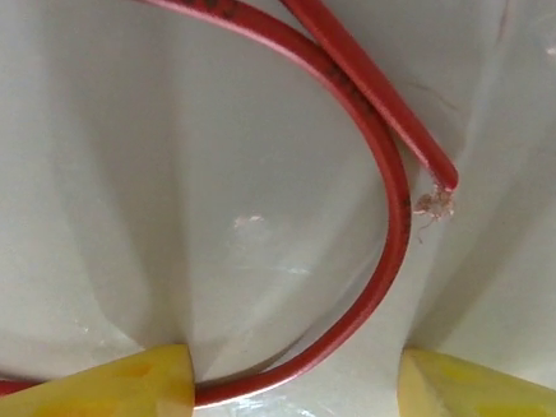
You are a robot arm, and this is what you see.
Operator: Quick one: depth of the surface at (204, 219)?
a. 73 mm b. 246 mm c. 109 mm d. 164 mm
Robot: a
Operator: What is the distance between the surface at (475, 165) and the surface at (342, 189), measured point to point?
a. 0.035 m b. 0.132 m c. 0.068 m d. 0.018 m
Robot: d
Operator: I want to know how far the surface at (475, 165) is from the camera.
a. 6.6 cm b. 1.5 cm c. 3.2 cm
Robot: a
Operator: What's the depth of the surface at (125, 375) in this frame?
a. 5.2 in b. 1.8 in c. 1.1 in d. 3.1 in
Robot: d
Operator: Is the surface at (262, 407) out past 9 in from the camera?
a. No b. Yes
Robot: a
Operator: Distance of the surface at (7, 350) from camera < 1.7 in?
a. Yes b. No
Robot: b
